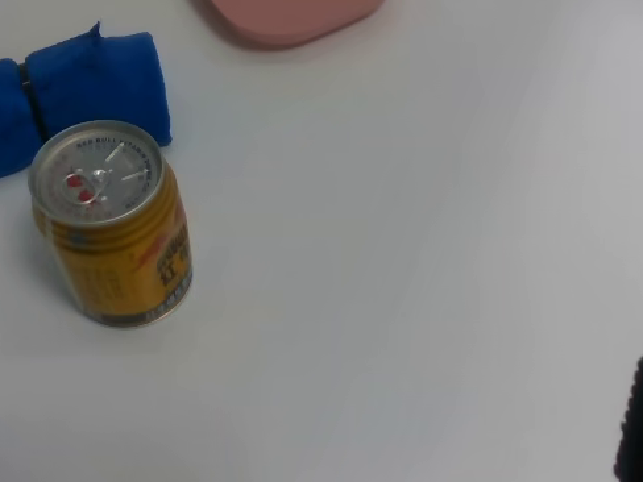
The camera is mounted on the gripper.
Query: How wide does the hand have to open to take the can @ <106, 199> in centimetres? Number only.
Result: 6.2
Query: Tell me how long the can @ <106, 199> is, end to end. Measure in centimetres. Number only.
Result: 10.5
